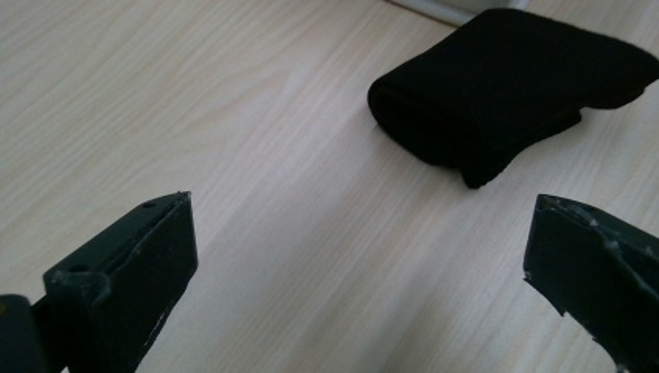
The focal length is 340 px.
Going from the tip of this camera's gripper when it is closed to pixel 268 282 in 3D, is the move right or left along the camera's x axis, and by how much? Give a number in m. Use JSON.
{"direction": "left", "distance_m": 0.037}

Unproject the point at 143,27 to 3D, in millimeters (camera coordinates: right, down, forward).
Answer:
(-127, -109, 229)

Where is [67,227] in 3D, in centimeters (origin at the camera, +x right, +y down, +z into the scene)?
(-13.2, 2.1, 16.8)

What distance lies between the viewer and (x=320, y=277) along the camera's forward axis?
150 mm

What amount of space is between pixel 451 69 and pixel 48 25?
273 mm

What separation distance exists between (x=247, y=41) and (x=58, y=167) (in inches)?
5.16

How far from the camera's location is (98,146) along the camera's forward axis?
0.618 ft

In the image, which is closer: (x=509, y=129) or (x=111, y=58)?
(x=509, y=129)

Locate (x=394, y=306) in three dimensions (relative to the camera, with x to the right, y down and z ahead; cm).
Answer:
(2.7, 5.1, 14.3)

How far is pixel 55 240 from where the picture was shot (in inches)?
6.53

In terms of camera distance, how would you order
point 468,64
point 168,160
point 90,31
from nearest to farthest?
1. point 468,64
2. point 168,160
3. point 90,31

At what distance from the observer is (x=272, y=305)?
146 mm

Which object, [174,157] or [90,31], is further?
[90,31]

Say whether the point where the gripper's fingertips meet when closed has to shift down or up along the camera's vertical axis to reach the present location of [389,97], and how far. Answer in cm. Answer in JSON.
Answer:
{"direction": "up", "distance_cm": 5.2}

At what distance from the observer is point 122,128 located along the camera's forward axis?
19.3 cm

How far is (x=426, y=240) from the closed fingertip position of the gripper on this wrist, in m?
0.055

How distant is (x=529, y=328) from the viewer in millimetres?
136

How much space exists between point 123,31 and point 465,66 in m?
0.222

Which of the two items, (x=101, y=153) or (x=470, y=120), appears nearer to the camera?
(x=470, y=120)

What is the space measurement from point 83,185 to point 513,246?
0.711 ft

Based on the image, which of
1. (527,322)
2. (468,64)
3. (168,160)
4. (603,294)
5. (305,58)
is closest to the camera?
(603,294)

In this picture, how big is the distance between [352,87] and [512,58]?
0.081m

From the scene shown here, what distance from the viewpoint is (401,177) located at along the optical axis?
0.167m

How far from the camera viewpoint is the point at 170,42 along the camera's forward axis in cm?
22.0

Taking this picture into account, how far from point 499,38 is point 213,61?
0.533 ft

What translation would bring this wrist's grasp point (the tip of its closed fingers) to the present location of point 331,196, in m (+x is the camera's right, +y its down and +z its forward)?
(-0.009, -0.003, 0.052)

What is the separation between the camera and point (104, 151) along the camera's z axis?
18.7 cm
